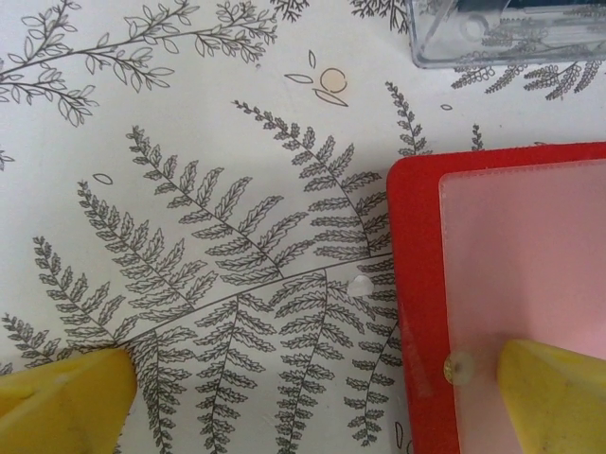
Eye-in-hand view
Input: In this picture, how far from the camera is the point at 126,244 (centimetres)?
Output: 9.7 centimeters
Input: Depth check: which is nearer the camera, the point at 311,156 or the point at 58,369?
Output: the point at 58,369
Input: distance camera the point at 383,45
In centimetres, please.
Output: 10.6 centimeters
